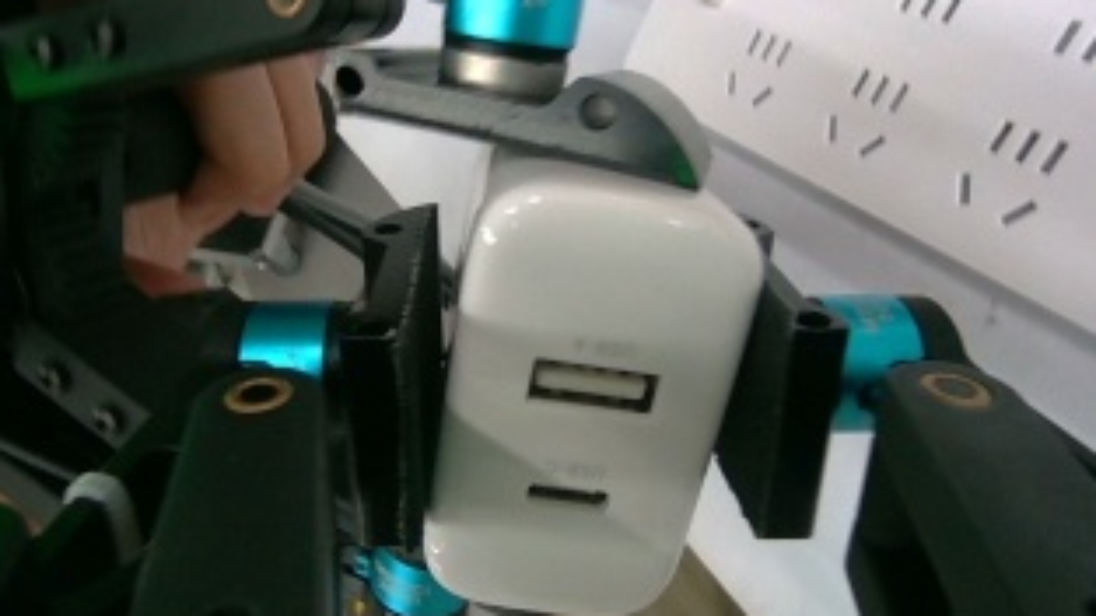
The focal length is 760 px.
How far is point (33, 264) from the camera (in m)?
0.096
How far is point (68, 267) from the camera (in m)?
0.100
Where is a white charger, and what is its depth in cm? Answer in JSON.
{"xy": [614, 267], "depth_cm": 8.5}
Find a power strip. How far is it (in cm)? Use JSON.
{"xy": [943, 40], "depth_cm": 19.7}
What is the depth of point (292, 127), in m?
0.167
